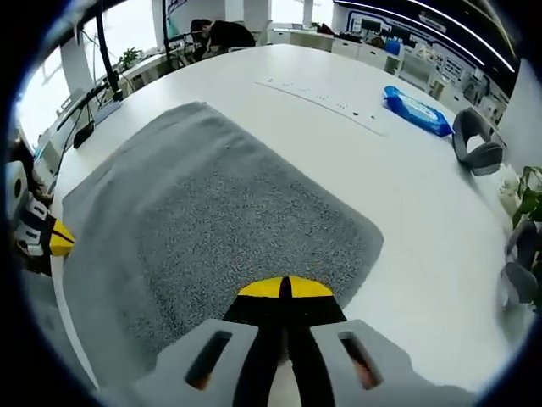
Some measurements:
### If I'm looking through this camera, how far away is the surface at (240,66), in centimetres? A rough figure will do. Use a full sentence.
In this image, the depth of the surface at (240,66) is roughly 42 cm.

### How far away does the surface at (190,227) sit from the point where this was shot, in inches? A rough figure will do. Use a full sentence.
The range from the camera to the surface at (190,227) is 5 in.

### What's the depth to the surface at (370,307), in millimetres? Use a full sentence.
Looking through the camera, the surface at (370,307) is about 107 mm away.

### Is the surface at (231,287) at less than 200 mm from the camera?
Yes.

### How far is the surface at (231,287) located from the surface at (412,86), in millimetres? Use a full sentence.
The actual distance between the surface at (231,287) and the surface at (412,86) is close to 871 mm.

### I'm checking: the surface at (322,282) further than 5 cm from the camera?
Yes.

